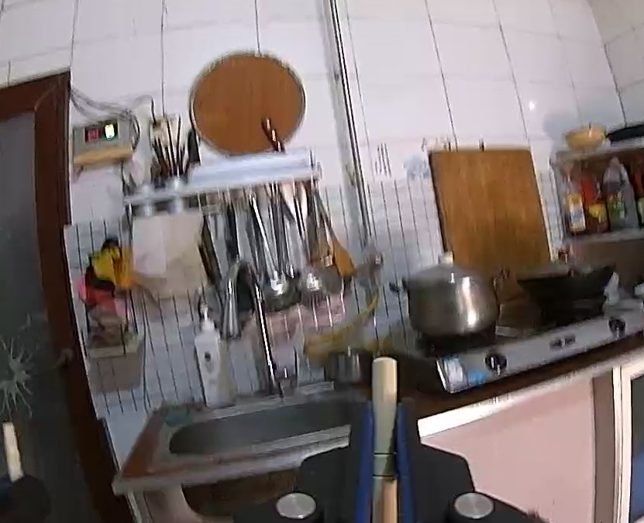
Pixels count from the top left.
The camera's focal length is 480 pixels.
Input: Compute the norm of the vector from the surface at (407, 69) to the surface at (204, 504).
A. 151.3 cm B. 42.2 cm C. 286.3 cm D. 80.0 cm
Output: A
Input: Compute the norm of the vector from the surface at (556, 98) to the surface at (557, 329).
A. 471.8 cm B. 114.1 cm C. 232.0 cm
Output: B
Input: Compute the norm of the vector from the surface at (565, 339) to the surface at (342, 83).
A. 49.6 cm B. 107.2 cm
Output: B
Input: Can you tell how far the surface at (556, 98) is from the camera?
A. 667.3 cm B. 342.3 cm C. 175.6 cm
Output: C
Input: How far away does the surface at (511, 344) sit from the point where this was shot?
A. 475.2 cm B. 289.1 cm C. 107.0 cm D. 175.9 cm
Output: C
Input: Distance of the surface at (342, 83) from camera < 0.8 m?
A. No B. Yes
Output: A
